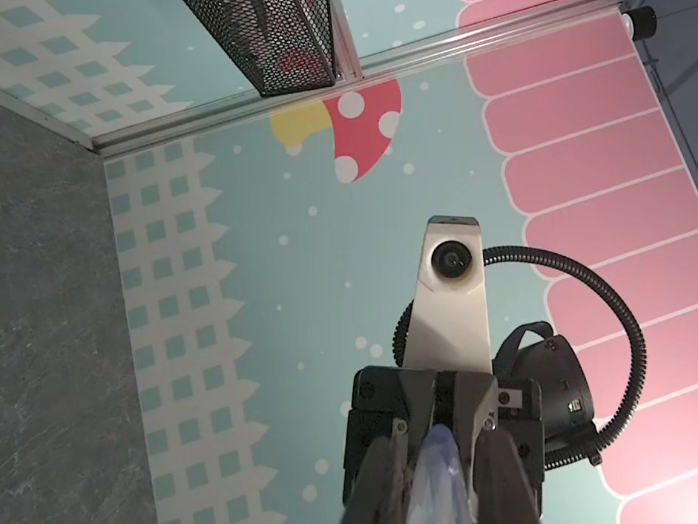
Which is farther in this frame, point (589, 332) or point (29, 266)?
point (589, 332)

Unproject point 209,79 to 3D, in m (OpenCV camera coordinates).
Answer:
(-0.215, -0.275, 0.805)

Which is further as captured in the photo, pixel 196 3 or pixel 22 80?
pixel 22 80

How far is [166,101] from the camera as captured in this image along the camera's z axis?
2.751 feet

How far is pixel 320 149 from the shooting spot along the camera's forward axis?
0.865 m

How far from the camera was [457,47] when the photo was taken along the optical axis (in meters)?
0.822

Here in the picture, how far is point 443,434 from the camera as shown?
100 mm

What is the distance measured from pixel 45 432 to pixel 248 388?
27.0 centimetres

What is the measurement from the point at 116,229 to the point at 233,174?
20.4 centimetres

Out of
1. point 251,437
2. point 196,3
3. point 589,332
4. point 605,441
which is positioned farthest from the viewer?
point 251,437

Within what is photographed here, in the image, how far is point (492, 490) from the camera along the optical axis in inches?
2.92

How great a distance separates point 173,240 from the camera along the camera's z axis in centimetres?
88.6

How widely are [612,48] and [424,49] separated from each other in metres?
0.342

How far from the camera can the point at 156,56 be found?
2.364ft

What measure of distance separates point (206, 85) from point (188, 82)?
2.9 centimetres

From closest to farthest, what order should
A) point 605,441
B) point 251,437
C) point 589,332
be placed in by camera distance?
point 605,441
point 589,332
point 251,437

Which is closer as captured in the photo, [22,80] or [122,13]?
[122,13]

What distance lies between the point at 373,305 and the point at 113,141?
1.647 feet

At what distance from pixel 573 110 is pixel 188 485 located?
2.717 feet

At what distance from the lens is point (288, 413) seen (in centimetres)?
82.9

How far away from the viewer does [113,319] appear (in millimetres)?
799

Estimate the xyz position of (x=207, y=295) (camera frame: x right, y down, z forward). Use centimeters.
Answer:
(-21.9, 4.4, 86.8)

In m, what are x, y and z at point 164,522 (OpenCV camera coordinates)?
(-0.257, 0.346, 0.842)
